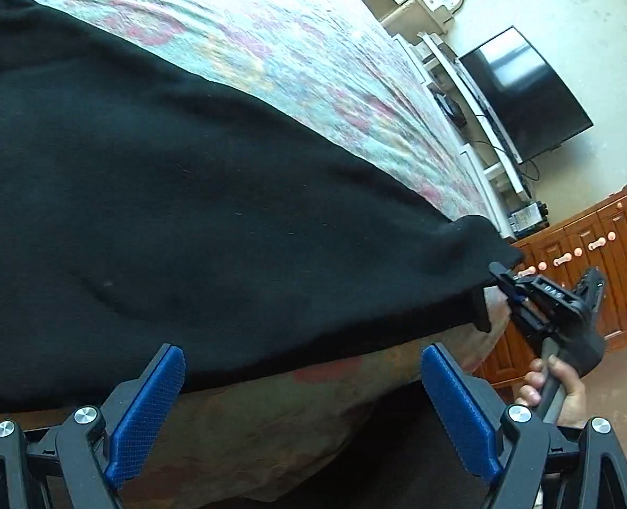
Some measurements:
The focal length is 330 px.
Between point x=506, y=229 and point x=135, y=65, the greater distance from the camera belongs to point x=506, y=229.
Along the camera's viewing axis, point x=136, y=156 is 14 centimeters out.
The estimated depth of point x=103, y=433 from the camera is 6 centimeters.
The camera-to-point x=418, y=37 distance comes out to 195 centimeters.
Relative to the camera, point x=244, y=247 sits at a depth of 17 centimeters.
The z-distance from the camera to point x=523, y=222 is 142 centimeters.
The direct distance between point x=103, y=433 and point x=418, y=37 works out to 267 centimeters.
